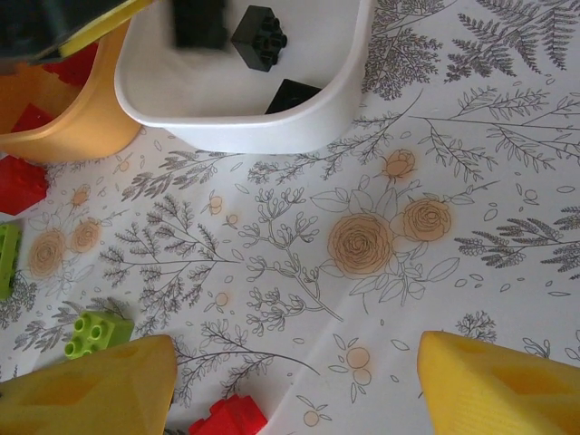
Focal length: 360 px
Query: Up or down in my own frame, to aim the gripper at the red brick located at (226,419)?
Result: down
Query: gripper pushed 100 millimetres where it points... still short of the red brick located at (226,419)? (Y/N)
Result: N
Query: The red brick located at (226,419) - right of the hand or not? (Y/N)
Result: N
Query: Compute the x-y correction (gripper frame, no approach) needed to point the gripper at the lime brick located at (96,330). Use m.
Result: left 0.131, down 0.095
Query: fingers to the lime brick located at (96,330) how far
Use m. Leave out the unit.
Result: 0.196
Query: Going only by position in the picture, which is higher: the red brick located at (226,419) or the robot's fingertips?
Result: the robot's fingertips
